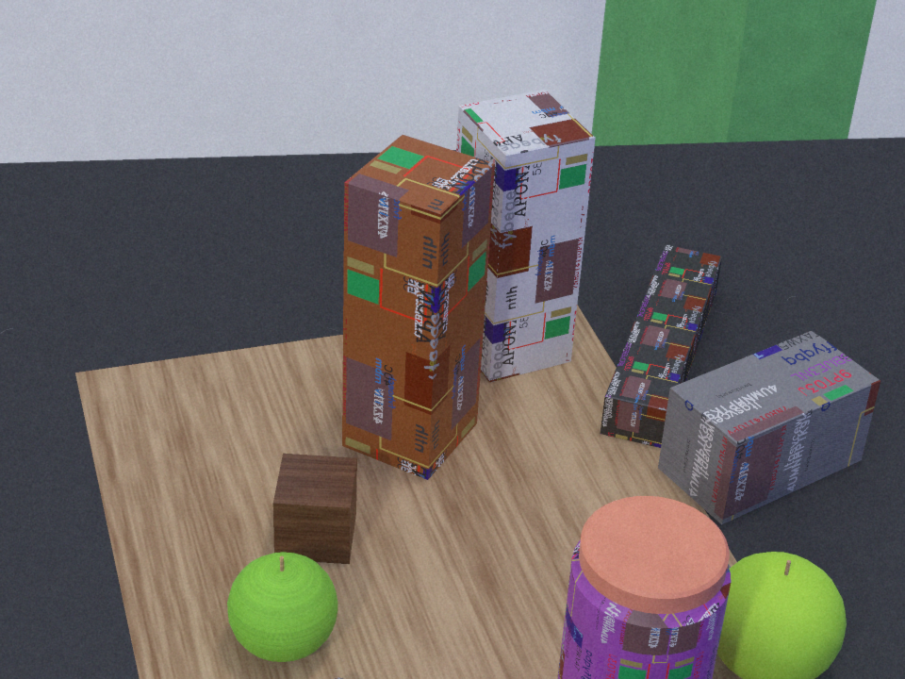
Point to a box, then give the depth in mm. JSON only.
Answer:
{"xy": [661, 345], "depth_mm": 1248}

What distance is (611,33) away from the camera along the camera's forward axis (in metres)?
2.68

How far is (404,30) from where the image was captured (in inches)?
134.68

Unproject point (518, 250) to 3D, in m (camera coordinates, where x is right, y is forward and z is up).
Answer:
(0.047, 1.198, 0.063)

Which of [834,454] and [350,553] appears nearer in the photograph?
[350,553]

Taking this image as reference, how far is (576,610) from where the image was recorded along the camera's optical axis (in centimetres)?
91.6

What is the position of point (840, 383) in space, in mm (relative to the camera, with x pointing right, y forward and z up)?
(265, 1159, -30)

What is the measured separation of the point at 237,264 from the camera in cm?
137.2

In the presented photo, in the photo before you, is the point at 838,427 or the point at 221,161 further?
the point at 221,161

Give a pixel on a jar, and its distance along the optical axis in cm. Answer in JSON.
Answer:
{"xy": [645, 593], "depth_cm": 87.8}

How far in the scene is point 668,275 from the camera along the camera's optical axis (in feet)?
4.34

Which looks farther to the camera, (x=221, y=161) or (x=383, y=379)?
(x=221, y=161)

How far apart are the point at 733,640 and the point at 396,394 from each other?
0.936ft

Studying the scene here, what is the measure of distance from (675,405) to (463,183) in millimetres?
218

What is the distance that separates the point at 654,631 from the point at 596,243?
583mm

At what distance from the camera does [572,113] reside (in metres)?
3.17

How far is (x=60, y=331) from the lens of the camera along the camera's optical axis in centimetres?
128.9

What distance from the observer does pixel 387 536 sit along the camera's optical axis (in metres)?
1.12

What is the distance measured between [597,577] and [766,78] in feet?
4.22
